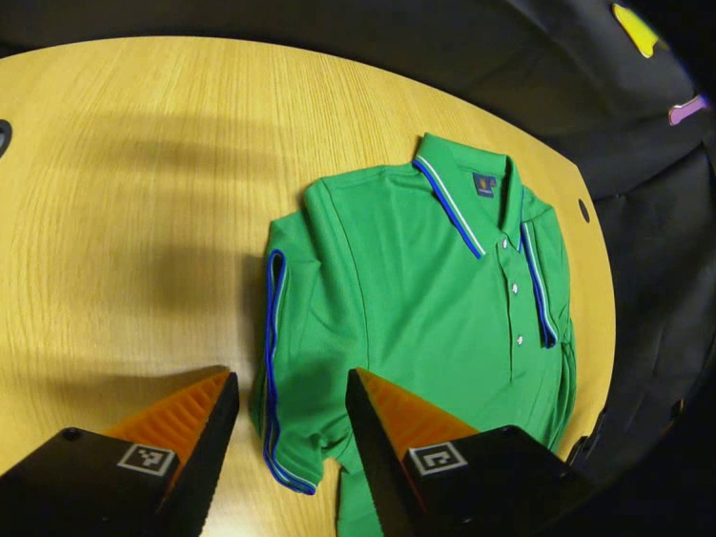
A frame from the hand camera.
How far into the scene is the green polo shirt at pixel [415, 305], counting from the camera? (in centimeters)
19.0 cm or so.
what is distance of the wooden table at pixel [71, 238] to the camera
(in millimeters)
The wooden table at pixel [71, 238] sits about 101 mm away.
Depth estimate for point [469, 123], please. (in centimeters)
30.7 cm, roughly.
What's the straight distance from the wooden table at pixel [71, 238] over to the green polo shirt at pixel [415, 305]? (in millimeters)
202 mm or so.
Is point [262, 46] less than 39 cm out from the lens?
yes
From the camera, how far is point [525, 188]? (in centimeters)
I'd say 32.3 cm.
